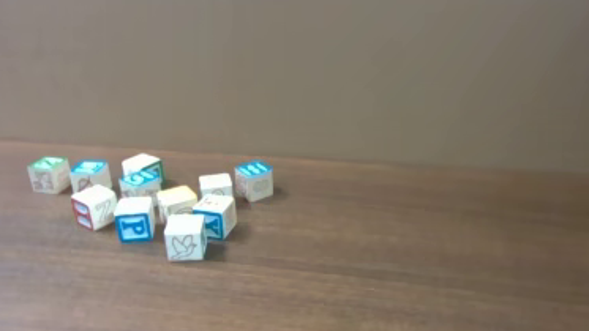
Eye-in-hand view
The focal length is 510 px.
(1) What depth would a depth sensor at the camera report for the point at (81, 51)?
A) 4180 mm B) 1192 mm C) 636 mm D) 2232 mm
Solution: C) 636 mm
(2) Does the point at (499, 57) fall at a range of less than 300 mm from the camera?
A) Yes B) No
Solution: B) No
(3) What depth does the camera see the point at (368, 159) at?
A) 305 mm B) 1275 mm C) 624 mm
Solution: C) 624 mm
